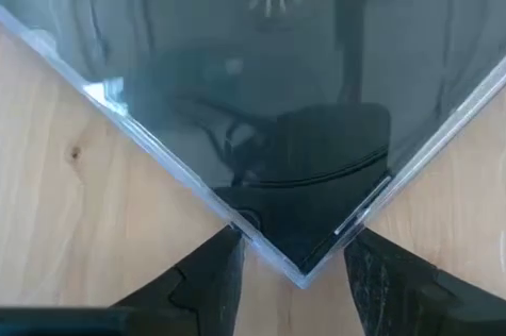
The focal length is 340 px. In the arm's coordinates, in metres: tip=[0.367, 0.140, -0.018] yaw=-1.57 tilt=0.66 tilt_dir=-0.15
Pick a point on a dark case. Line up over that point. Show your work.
Dark case: at (298, 269)
Spot straight below the gripper: (292, 249)
Error right in the picture ≈ 0.000 m
Error up in the picture ≈ -0.007 m
Picture right, in the arm's axes = (cos(yaw), sin(yaw)) = (cos(-1.57), sin(-1.57)) = (0.001, -1.000)
Picture up, in the arm's axes = (-sin(yaw), cos(yaw)) = (1.000, 0.001)
Move = error right × picture right + error up × picture up = 0.000 × (0.001, -1.000) + (-0.007) × (1.000, 0.001) = (-0.007, 0.000) m
Goal = tip + move = (0.367, 0.140) + (-0.007, 0.000) = (0.360, 0.140) m
Length of the move = √((-0.007)² + 0.000²) = 0.007 m
Already lined up (within 0.02 m)? 0.007 < 0.02, so yes
